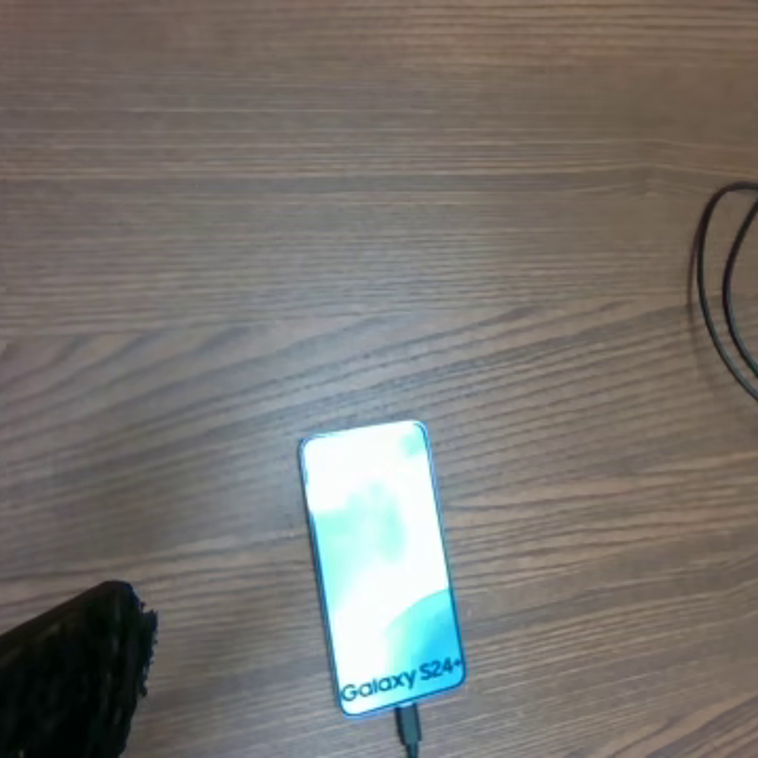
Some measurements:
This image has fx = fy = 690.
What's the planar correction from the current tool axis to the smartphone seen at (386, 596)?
Go 5.4 cm left and 21.4 cm down.
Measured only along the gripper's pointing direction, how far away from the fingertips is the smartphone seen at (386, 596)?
I'd say 23.0 cm.
